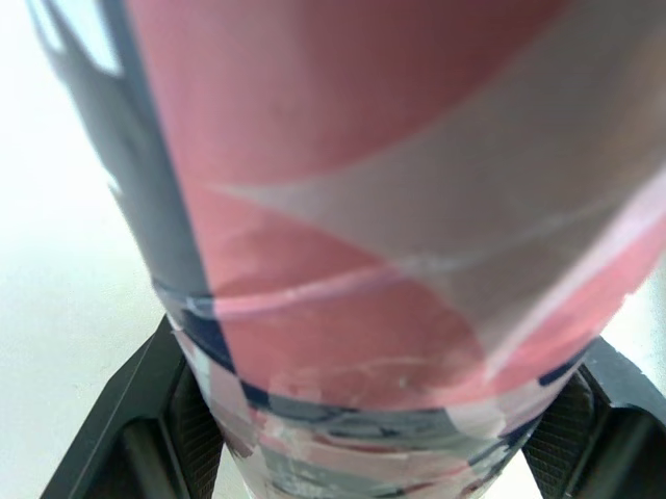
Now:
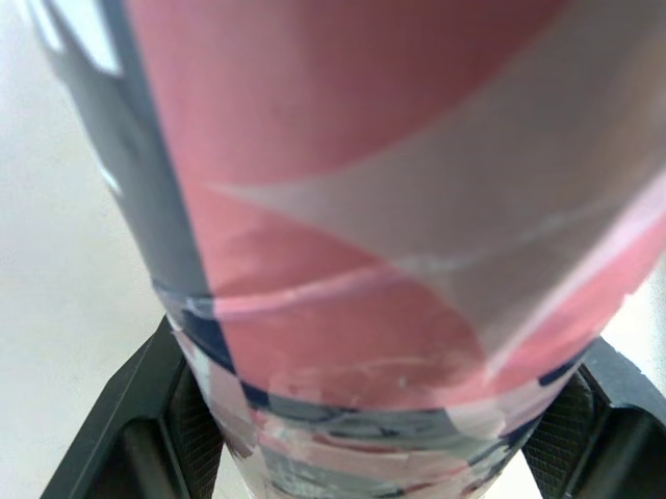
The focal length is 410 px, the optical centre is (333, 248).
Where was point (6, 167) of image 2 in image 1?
[7, 172]
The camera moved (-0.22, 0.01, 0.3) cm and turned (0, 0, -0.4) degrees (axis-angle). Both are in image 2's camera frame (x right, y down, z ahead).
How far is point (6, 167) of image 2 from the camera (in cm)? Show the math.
Match in image 1: (7, 172)
Lens distortion: small
Corrected for the turn = (7, 172) rotated by (0, 0, 0.4) degrees = (8, 170)
Disparity in y = 170 − 167 = 3 px, too small to triangulate
Depth by eye ≈ 12.7 cm
